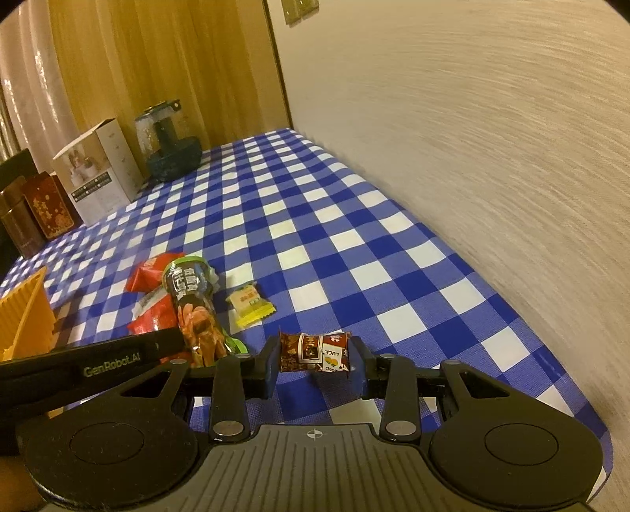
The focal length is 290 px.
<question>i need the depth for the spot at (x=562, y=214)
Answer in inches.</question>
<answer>4.8 inches</answer>
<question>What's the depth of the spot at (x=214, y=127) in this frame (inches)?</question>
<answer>24.2 inches</answer>
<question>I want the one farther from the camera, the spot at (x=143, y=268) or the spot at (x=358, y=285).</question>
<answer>The spot at (x=143, y=268)</answer>
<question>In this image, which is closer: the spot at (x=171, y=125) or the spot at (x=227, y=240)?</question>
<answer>The spot at (x=227, y=240)</answer>
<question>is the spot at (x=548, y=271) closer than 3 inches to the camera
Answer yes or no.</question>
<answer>No</answer>
